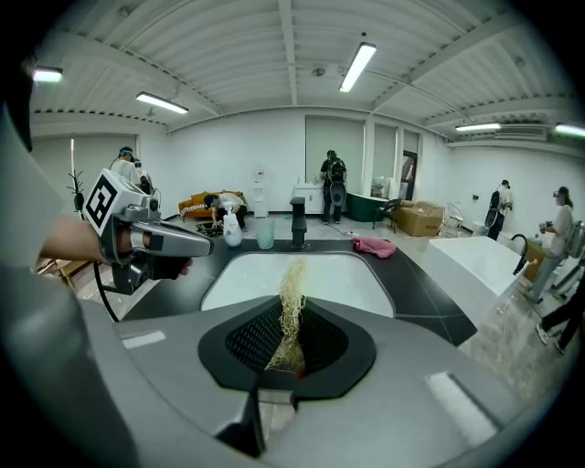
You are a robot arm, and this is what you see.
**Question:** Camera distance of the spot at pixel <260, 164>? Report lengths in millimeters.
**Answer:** That's 3254 mm.

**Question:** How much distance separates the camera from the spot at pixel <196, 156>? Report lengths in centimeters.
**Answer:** About 315.8 cm from the camera.

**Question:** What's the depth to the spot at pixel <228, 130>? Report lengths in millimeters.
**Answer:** 2940 mm.

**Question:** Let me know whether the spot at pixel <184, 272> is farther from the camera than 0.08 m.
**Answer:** Yes

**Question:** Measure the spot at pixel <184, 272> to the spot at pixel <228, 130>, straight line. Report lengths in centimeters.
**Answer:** approx 411.5 cm

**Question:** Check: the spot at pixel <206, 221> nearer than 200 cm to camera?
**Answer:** No

